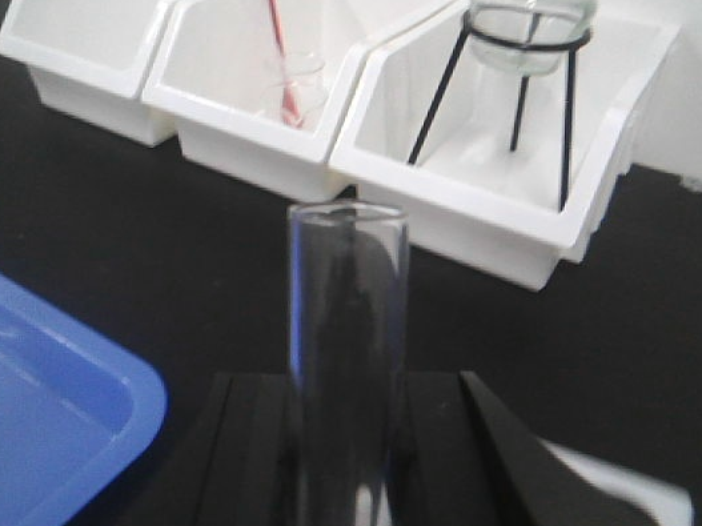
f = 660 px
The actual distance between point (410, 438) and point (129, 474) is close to 23.7 cm.
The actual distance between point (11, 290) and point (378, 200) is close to 21.7 cm.
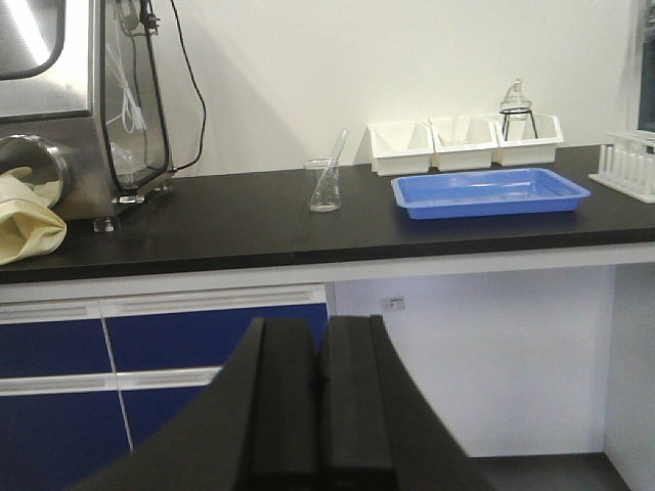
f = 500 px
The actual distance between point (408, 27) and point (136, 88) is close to 73.8 cm.
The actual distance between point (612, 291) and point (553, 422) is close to 37.8 cm.
